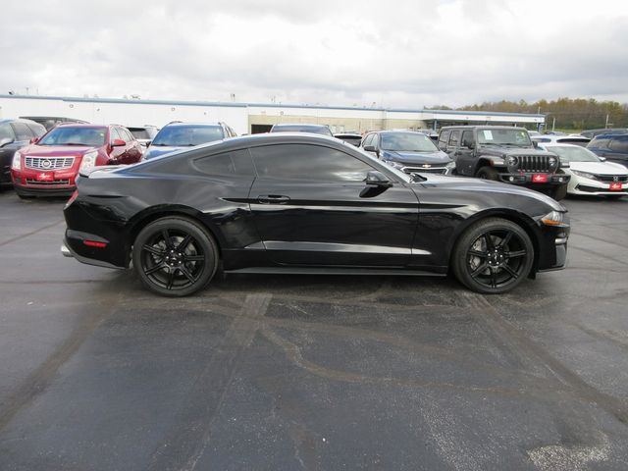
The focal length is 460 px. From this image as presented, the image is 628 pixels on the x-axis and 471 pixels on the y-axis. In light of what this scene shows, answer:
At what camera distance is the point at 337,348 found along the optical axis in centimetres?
335

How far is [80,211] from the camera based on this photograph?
14.2 ft

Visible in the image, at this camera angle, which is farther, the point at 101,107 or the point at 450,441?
the point at 101,107

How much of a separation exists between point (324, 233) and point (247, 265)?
0.78m

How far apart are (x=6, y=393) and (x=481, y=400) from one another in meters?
2.80

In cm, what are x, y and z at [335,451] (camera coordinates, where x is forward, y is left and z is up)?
(229, -10, -107)

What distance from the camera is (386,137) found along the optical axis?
12219 mm

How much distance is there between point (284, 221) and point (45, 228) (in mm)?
5104

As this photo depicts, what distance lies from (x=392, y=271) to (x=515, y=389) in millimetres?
1724

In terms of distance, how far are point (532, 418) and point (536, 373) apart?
547mm

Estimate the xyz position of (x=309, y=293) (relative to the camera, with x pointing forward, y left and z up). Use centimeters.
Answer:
(447, 4, -56)

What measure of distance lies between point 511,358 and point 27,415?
9.98 ft

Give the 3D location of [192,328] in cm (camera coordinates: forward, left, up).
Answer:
(367, 96, -74)

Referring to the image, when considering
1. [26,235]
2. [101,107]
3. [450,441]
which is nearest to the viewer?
[450,441]

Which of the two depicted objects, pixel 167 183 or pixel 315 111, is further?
pixel 315 111

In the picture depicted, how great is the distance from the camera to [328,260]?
430 centimetres

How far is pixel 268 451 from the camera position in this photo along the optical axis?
2281 millimetres

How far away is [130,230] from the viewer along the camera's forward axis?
14.0 feet

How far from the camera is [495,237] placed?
14.8 ft

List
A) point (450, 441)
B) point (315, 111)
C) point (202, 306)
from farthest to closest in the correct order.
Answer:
point (315, 111) > point (202, 306) > point (450, 441)

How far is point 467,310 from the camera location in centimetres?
412

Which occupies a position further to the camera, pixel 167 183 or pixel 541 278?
pixel 541 278

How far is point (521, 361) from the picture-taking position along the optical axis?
322 centimetres
